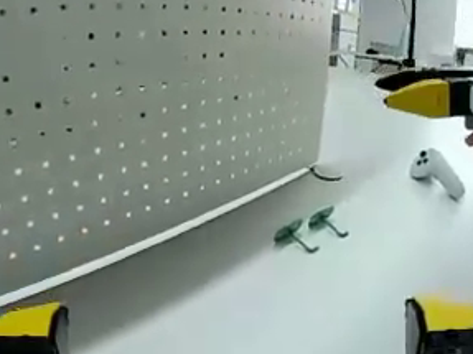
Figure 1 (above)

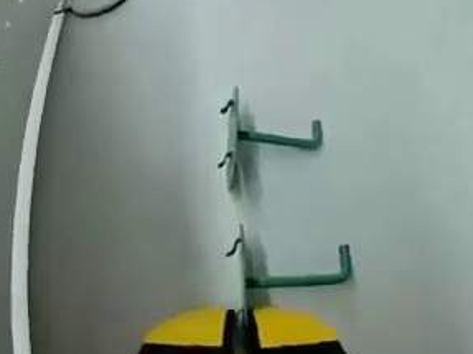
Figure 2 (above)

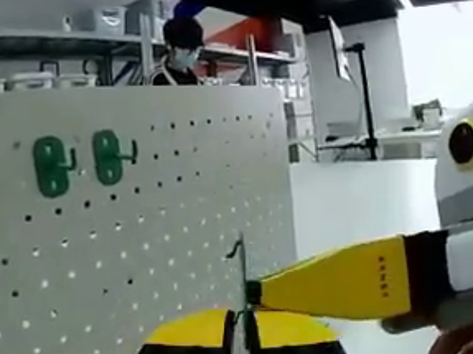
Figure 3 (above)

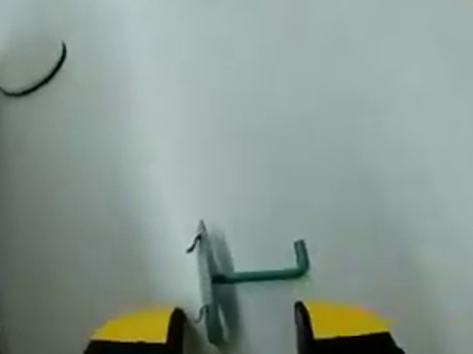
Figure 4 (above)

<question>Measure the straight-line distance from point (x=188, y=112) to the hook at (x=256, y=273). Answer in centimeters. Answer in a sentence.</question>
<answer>As the crow flies, point (x=188, y=112) to the hook at (x=256, y=273) is 8.1 cm.</answer>
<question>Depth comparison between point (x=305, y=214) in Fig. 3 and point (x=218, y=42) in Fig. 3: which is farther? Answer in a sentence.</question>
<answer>Of point (x=305, y=214) in Fig. 3 and point (x=218, y=42) in Fig. 3, the one with the larger depth is point (x=218, y=42) in Fig. 3.</answer>
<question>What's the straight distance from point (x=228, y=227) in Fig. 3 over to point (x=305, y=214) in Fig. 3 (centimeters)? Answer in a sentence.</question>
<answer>Point (x=228, y=227) in Fig. 3 and point (x=305, y=214) in Fig. 3 are 76.5 cm apart.</answer>
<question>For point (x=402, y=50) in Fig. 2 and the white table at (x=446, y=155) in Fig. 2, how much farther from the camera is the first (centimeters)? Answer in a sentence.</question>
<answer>The depth gap between the white table at (x=446, y=155) in Fig. 2 and the farther point (x=402, y=50) in Fig. 2 is 2.7 cm.</answer>
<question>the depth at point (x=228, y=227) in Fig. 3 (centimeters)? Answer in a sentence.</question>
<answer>The range from the camera to point (x=228, y=227) in Fig. 3 is 39.7 cm.</answer>
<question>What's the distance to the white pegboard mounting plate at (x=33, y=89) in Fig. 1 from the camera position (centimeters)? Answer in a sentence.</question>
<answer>The camera sees the white pegboard mounting plate at (x=33, y=89) in Fig. 1 at a depth of 23.9 cm.</answer>
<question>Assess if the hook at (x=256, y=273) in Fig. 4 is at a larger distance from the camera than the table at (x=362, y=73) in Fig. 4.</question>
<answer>No</answer>
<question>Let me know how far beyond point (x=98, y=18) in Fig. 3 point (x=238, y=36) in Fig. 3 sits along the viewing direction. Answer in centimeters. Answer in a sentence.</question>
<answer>Relative to point (x=98, y=18) in Fig. 3, point (x=238, y=36) in Fig. 3 is further back by 213.9 cm.</answer>
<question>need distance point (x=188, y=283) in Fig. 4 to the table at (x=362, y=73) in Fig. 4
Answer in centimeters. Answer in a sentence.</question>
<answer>In the real scene, point (x=188, y=283) in Fig. 4 and the table at (x=362, y=73) in Fig. 4 are separated by 13.4 cm, point to point.</answer>
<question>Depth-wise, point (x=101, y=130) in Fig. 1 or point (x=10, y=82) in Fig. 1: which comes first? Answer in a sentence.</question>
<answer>Looking at point (x=101, y=130) in Fig. 1 and point (x=10, y=82) in Fig. 1, what sits nearer the lens is point (x=10, y=82) in Fig. 1.</answer>
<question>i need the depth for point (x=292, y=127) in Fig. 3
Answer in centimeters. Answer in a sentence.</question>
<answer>The camera sees point (x=292, y=127) in Fig. 3 at a depth of 457.2 cm.</answer>
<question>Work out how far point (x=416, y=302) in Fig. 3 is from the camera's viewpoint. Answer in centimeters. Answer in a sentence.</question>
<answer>The depth of point (x=416, y=302) in Fig. 3 is 10.0 cm.</answer>
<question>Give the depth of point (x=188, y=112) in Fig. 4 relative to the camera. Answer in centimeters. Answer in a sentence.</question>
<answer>The camera's distance to point (x=188, y=112) in Fig. 4 comes out to 16.4 cm.</answer>
